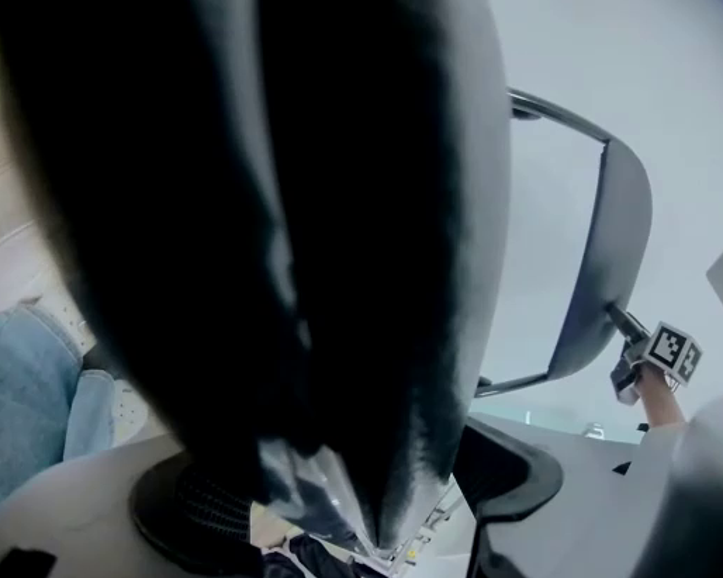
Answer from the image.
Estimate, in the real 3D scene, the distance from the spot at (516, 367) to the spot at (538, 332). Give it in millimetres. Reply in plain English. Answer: Around 165 mm.
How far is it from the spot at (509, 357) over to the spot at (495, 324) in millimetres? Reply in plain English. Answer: About 150 mm apart.
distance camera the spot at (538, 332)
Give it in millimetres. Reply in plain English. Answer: It's about 574 mm away.
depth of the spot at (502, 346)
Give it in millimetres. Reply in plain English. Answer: Somewhere near 658 mm.
